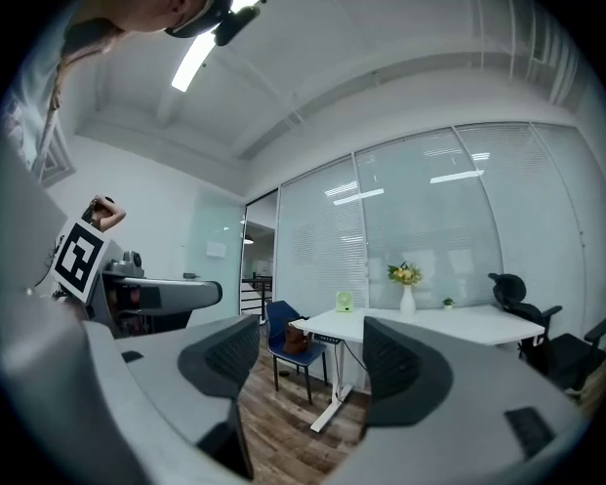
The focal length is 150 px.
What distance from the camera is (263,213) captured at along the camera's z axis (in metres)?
2.50

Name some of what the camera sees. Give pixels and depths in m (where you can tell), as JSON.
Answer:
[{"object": "small green fan", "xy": [343, 302], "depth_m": 1.034}, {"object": "tiny plant", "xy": [448, 302]}]

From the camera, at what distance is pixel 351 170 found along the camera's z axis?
1.42 meters

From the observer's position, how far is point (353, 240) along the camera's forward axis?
4.149 feet

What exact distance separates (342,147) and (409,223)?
1152mm

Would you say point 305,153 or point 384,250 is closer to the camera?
point 384,250

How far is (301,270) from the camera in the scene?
1.54m

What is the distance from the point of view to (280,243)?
181.0cm

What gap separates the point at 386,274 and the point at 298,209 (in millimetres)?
1207

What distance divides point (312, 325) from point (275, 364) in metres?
0.70

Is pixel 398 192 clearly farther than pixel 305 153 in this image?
No

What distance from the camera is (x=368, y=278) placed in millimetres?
1111

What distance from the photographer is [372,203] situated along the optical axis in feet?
3.98

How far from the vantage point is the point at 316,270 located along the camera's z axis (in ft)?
4.68

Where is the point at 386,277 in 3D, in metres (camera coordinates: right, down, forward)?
(0.655, 0.273, 1.032)

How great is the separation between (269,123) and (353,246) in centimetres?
227.4

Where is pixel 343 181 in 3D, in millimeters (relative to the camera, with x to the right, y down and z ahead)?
(418, -640, 1457)

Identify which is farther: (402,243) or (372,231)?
(372,231)
